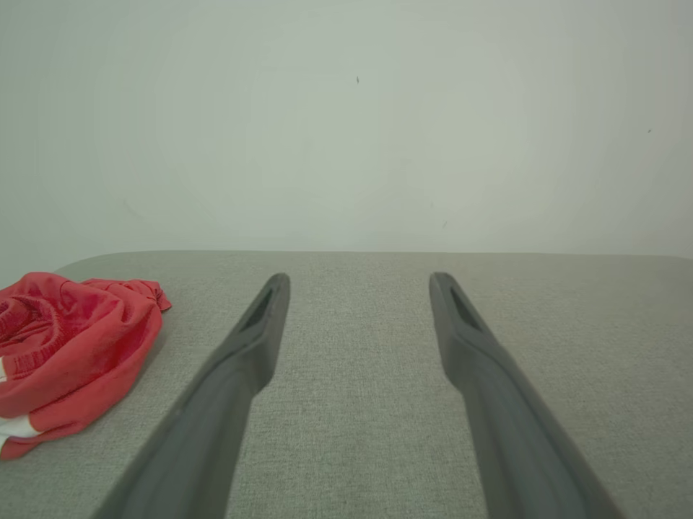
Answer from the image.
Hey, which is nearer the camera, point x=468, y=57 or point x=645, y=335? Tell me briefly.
The nearer one is point x=645, y=335.
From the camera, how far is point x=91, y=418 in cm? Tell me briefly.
Maybe 22.7 cm.
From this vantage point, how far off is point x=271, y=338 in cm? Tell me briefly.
It's about 8.5 cm away.
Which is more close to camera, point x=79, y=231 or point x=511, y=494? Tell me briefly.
Point x=511, y=494 sits closer.
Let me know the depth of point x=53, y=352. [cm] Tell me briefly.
Roughly 24.1 cm from the viewpoint.
